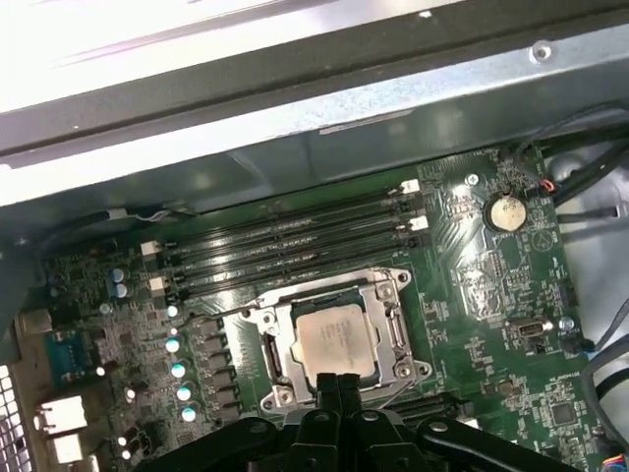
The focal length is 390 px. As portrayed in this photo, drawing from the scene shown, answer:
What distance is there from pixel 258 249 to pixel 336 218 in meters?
0.049

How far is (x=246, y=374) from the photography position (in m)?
0.230

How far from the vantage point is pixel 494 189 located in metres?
0.227

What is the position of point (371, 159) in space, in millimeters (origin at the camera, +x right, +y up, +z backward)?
(29, 39, -190)

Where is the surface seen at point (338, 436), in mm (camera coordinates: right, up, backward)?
(7, -51, -102)

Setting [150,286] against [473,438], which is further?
[150,286]

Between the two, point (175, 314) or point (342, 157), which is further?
point (175, 314)

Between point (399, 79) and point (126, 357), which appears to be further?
point (126, 357)

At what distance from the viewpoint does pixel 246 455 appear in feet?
0.327

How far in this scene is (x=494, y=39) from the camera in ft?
0.260

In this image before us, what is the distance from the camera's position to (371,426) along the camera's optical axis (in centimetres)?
10.8

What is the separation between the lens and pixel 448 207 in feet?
0.746

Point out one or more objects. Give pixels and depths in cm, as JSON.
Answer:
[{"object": "coin battery", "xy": [507, 208], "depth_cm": 22.1}, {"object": "silvery cpu cover", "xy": [397, 329], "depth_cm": 22.2}]

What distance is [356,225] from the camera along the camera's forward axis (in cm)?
22.6

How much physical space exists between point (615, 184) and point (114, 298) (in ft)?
1.038

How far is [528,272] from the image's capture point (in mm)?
227

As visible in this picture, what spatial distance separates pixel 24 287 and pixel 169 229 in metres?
0.075

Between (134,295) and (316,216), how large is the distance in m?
0.118
